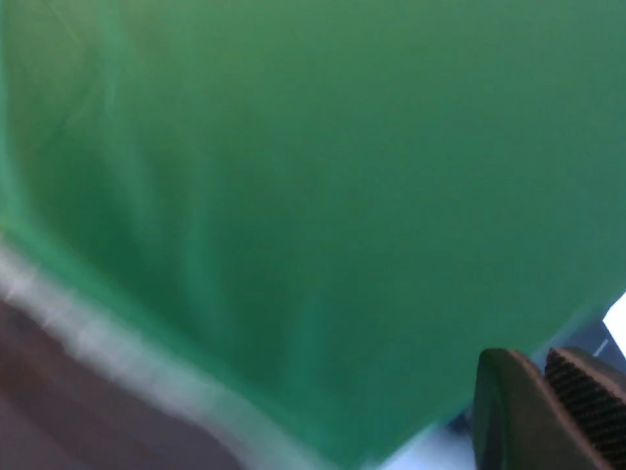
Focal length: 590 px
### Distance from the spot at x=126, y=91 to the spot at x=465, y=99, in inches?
14.4 in

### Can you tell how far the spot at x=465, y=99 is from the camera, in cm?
66.6 cm

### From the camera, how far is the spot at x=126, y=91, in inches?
23.2 in

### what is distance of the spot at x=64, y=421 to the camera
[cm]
50.0 cm

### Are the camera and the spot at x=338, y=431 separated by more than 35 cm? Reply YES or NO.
YES

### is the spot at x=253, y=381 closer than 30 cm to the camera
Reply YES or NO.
NO

